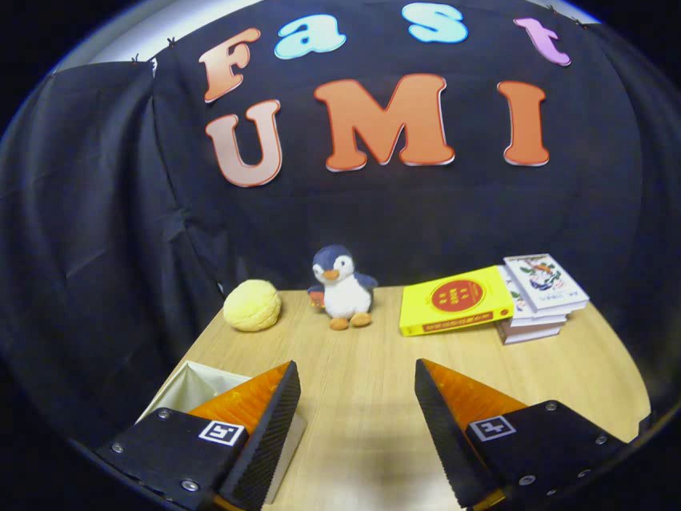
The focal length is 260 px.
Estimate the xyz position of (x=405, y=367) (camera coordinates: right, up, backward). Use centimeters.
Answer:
(13.1, -26.4, -48.5)

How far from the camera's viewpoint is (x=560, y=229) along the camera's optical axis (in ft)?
1.968

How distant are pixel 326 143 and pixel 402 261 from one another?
0.472 meters

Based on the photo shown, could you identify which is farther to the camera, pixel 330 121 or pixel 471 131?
pixel 330 121

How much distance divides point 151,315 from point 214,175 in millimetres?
702

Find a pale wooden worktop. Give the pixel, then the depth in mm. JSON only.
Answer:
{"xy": [362, 432], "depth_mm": 357}

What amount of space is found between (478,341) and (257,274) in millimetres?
877

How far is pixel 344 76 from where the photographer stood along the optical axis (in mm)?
573

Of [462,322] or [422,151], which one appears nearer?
[462,322]

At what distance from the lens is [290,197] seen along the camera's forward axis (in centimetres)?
82.6

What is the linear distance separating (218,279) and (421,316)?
2.957ft

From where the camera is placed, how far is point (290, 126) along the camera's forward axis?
695 mm

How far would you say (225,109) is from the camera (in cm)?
71.4

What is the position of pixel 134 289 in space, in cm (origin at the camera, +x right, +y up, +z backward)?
(-81.0, -14.7, -78.6)

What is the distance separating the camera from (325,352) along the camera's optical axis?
0.568 meters

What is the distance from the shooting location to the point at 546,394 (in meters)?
0.309

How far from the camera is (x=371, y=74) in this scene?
0.551m
